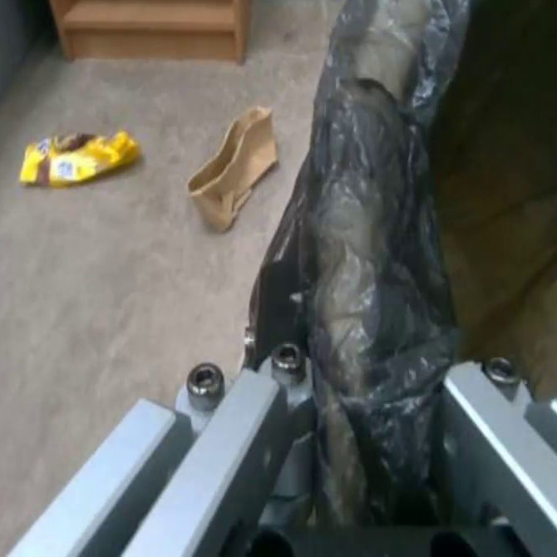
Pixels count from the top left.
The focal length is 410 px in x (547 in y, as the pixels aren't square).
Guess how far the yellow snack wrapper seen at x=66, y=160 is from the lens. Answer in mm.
656 mm
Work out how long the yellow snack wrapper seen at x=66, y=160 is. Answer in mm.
191 mm
